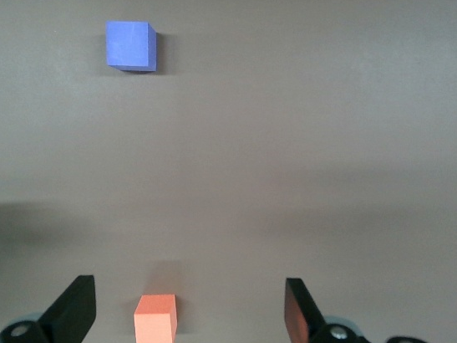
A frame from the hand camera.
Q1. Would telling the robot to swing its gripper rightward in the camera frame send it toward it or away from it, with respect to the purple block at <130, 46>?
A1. Away from it.

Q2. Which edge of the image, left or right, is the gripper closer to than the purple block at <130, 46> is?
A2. Right.

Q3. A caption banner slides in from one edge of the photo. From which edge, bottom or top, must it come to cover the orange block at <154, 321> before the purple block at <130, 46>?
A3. Bottom.

